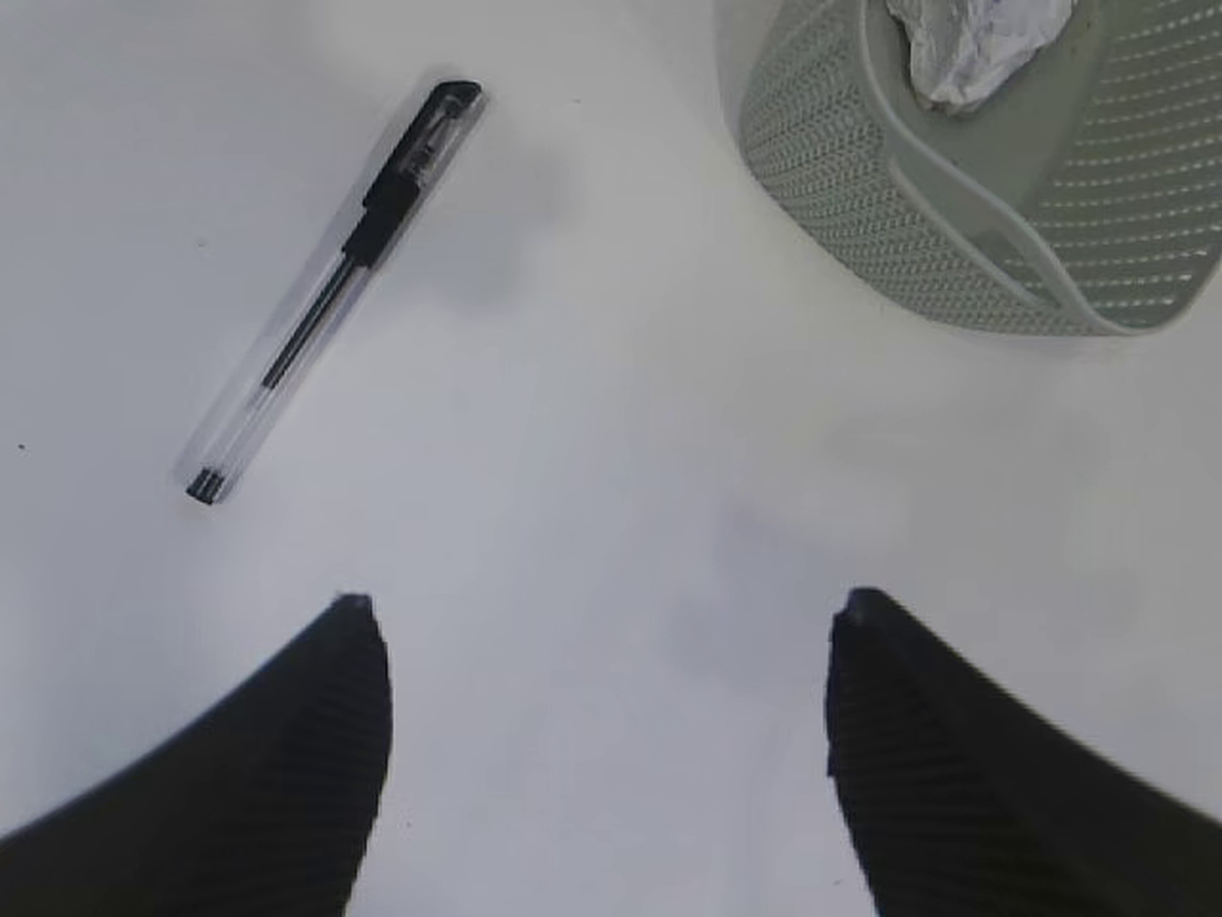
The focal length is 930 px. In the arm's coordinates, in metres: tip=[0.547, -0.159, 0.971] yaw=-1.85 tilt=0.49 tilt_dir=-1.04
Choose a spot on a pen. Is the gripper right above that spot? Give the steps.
Pen: at (335, 289)
Where the gripper would land: (392, 459)
Offset right in the image ≈ -0.016 m
Offset up in the image ≈ 0.052 m
Image right, in the arm's axes = (cos(yaw), sin(yaw)) = (cos(-1.85), sin(-1.85)) = (-0.276, -0.961)
Image up, in the arm's axes = (-sin(yaw), cos(yaw)) = (0.961, -0.276)
Move = offset right × image right + offset up × image up = -0.016 × (-0.276, -0.961) + 0.052 × (0.961, -0.276) = (0.054, 0.001) m
Target = tip + move = (0.547, -0.159) + (0.054, 0.001) = (0.601, -0.158) m
Distance to move = √(0.054² + 0.001²) = 0.054 m
Lined up (within 0.02 m)? 0.054 ≥ 0.02, so no
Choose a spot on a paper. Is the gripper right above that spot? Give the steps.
Paper: at (976, 41)
Where the gripper would land: (392, 459)
Offset right in the image ≈ 0.210 m
Offset up in the image ≈ 0.146 m
Image right, in the arm's axes = (cos(yaw), sin(yaw)) = (cos(-1.85), sin(-1.85)) = (-0.276, -0.961)
Image up, in the arm's axes = (-sin(yaw), cos(yaw)) = (0.961, -0.276)
Move = offset right × image right + offset up × image up = 0.210 × (-0.276, -0.961) + 0.146 × (0.961, -0.276) = (0.082, -0.242) m
Target = tip + move = (0.547, -0.159) + (0.082, -0.242) = (0.629, -0.401) m
Distance to move = √(0.082² + (-0.242)²) = 0.256 m
Lined up (within 0.02 m)? 0.256 ≥ 0.02, so no
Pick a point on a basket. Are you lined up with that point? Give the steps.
Basket: at (957, 211)
Where the gripper would land: (392, 459)
Offset right in the image ≈ 0.145 m
Offset up in the image ≈ 0.073 m
Image right, in the arm's axes = (cos(yaw), sin(yaw)) = (cos(-1.85), sin(-1.85)) = (-0.276, -0.961)
Image up, in the arm's axes = (-sin(yaw), cos(yaw)) = (0.961, -0.276)
Move = offset right × image right + offset up × image up = 0.145 × (-0.276, -0.961) + 0.073 × (0.961, -0.276) = (0.030, -0.159) m
Target = tip + move = (0.547, -0.159) + (0.030, -0.159) = (0.577, -0.318) m
Distance to move = √(0.030² + (-0.159)²) = 0.162 m
Lined up (within 0.02 m)? 0.162 ≥ 0.02, so no
